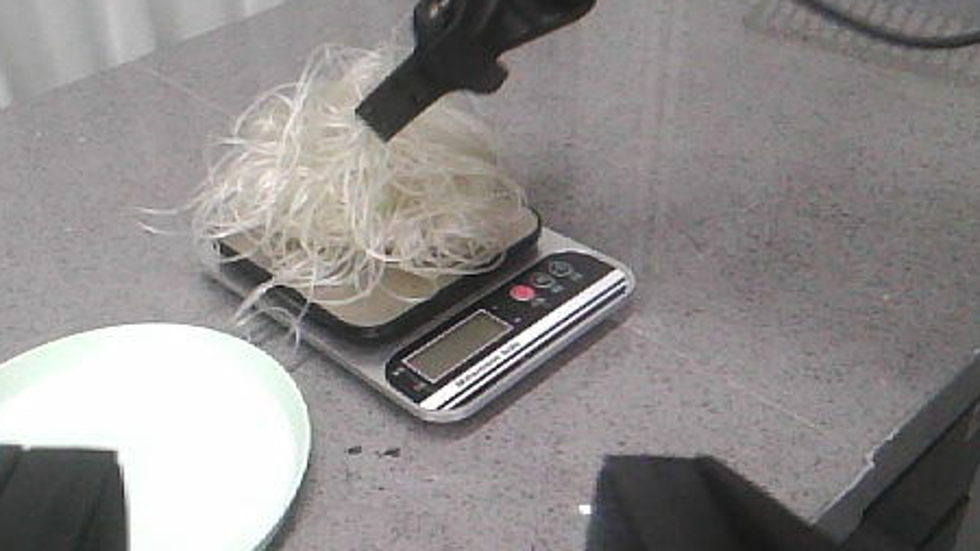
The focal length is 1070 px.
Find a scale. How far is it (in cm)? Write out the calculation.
Location: (445, 345)
Edges: (339, 362), (631, 277)
Size in pixels = √((631 - 339)² + (362 - 277)²) = 304 px
Real size ≈ 15.3 cm
Distance = focal length × real size / size in pixels = 1070 × 15.3 / 304 = 53.9 cm
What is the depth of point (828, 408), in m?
0.474
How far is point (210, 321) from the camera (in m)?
0.569
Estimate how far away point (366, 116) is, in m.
0.471
